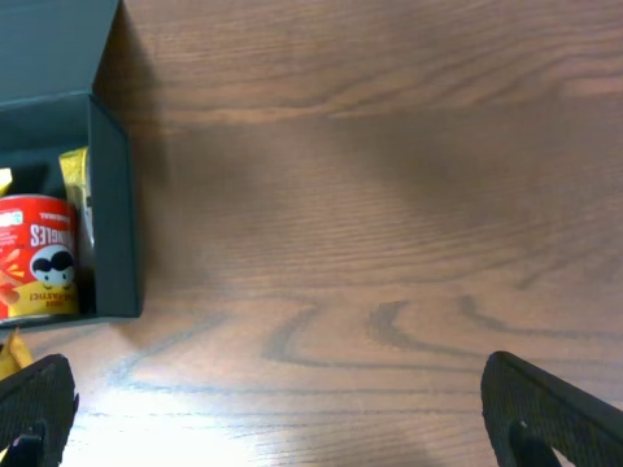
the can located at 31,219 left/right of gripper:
left
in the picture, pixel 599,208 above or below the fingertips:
above
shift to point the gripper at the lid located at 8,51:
left by 24.5 cm, up by 6.3 cm
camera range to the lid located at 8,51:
38.4 cm
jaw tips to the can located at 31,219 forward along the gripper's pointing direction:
23.1 cm
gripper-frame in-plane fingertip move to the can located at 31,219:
left by 19.0 cm, down by 5.8 cm
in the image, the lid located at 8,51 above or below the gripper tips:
above
